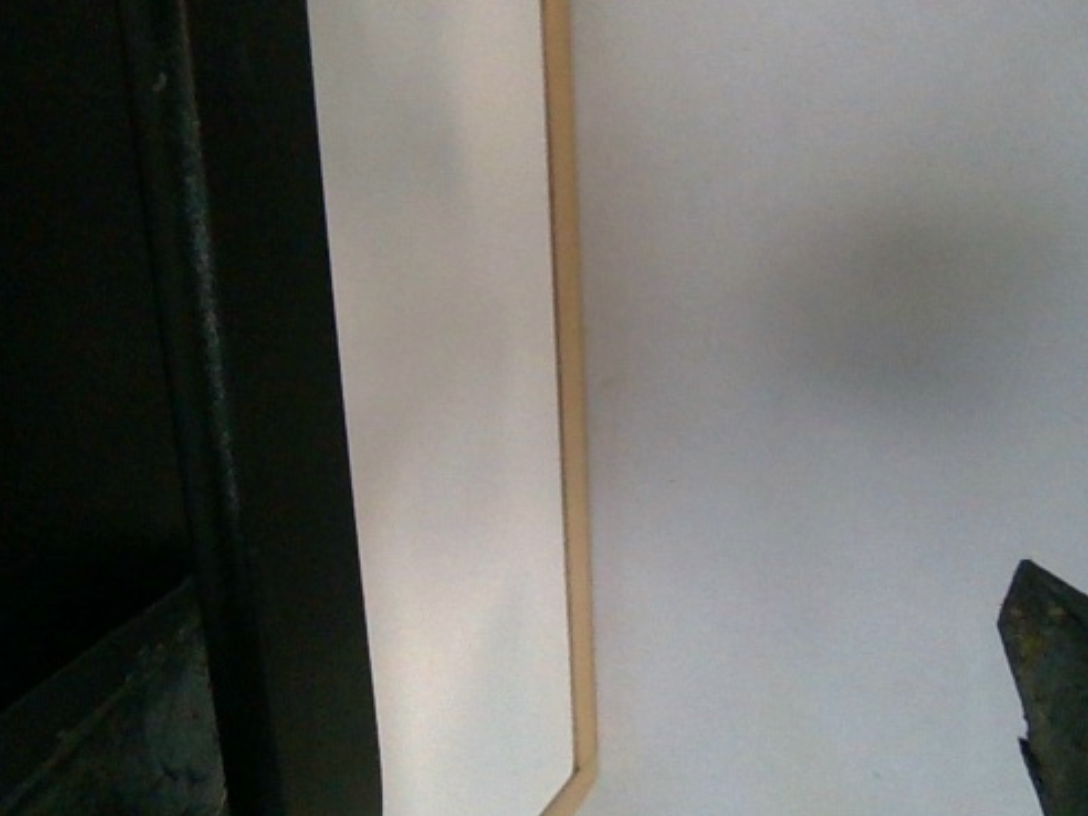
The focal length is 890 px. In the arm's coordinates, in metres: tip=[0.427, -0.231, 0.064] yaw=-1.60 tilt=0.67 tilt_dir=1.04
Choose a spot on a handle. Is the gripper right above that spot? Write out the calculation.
Handle: at (270, 432)
Going straight down, the gripper lands at: (889, 414)
Gap right in the image ≈ -0.017 m
Gap up in the image ≈ 0.022 m, after correcting for the viewing angle (in raw pixels, the point is below the landing spot)
Image right, in the arm's axes = (cos(yaw), sin(yaw)) = (cos(-1.60), sin(-1.60)) = (-0.029, -1.000)
Image up, in the arm's axes = (-sin(yaw), cos(yaw)) = (1.000, -0.029)
Move = gap right * image right + gap up * image up = -0.017 * (-0.029, -1.000) + 0.022 * (1.000, -0.029) = (0.022, 0.016) m
Goal = tip + move = (0.427, -0.231) + (0.022, 0.016) = (0.449, -0.215) m
Length of the move = sqrt(0.022^2 + 0.016^2) = 0.027 m
Lined up (within 0.02 m)? 0.027 >= 0.02, so no
